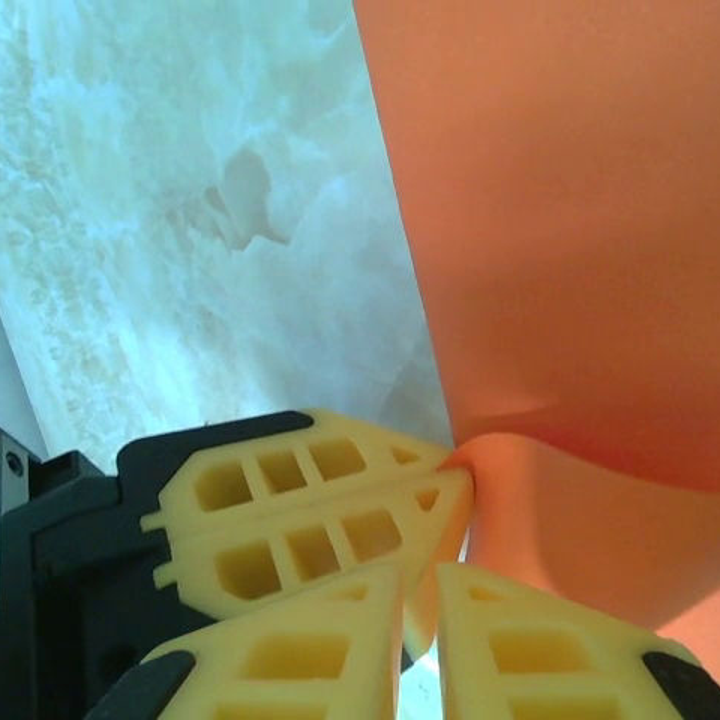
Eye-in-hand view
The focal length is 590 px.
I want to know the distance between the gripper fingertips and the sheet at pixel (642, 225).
6.6 cm.

